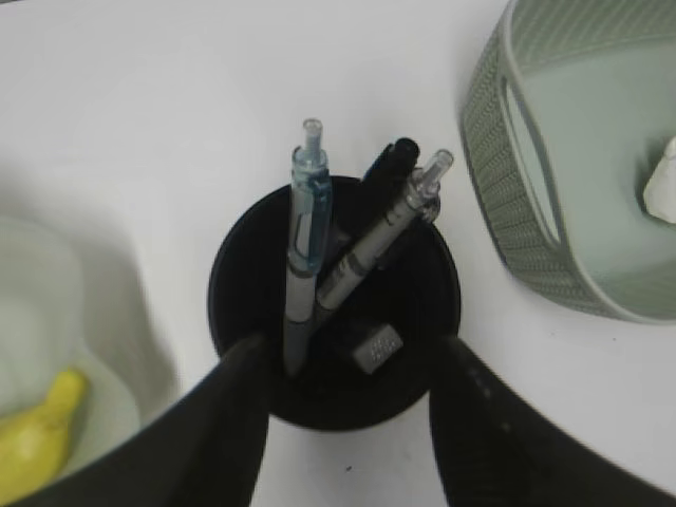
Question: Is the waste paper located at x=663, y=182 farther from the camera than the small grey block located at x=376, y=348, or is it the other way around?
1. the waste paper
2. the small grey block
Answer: 1.

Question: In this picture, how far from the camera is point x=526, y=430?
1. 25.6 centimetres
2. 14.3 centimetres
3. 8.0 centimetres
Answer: 3.

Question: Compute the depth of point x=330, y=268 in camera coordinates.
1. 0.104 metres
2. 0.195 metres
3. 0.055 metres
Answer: 2.

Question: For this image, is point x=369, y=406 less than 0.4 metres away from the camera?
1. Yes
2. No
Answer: 1.

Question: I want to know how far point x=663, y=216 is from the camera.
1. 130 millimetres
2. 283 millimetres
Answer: 2.

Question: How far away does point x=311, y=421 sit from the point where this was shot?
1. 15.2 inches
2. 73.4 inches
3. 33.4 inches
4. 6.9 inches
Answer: 4.

